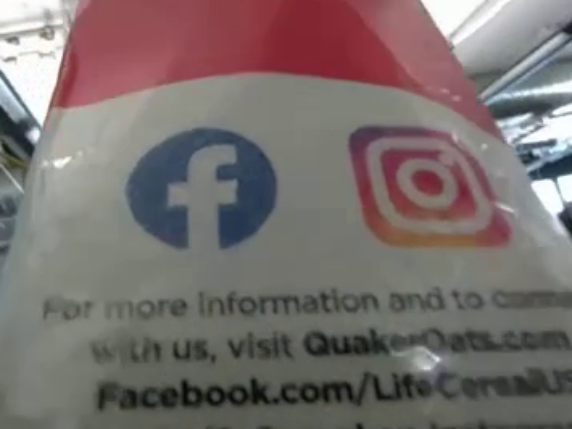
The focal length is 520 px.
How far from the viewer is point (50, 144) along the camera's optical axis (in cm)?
7.2

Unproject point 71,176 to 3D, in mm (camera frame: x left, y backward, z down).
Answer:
(28, -67, -5)

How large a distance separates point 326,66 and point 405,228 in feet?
0.084

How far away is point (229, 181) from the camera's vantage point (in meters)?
0.064

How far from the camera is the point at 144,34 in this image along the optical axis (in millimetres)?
80

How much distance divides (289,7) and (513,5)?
3493mm

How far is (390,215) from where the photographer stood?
65 mm

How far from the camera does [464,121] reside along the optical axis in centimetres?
7.6

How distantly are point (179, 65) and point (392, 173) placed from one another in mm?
33

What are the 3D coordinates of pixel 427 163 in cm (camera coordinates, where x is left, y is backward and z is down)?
(-1.8, -6.9, -0.7)

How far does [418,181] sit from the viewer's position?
6.8cm

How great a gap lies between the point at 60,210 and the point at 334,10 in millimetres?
50

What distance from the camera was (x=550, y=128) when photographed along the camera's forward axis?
4225 mm

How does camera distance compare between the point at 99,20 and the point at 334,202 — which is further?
the point at 99,20

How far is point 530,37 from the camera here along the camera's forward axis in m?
3.495

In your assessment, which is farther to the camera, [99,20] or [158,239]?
[99,20]

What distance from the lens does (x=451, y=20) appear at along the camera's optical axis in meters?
3.207

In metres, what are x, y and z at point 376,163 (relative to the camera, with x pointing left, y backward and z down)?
(-0.011, -0.068, -0.006)

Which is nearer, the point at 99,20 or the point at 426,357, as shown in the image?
the point at 426,357

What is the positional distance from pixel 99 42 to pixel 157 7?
11 mm
